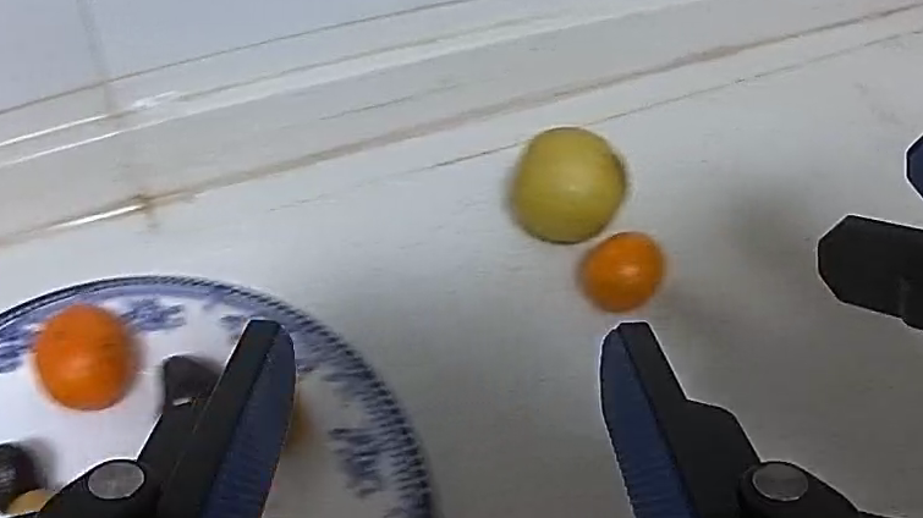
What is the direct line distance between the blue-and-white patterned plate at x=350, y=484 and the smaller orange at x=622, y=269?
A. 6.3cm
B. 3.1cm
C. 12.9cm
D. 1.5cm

C. 12.9cm

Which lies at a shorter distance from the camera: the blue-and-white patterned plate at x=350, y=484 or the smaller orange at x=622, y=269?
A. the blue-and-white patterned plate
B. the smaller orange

A. the blue-and-white patterned plate

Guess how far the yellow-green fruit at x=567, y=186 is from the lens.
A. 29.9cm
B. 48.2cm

A. 29.9cm

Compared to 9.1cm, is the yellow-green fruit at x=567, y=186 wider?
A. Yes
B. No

B. No

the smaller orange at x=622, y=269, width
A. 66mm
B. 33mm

B. 33mm

